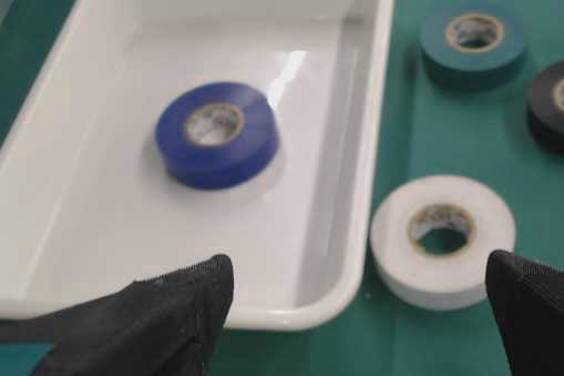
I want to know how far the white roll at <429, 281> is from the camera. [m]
0.357 m
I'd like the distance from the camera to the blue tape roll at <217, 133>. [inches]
17.6 in
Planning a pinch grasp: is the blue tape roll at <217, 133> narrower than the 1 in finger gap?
no
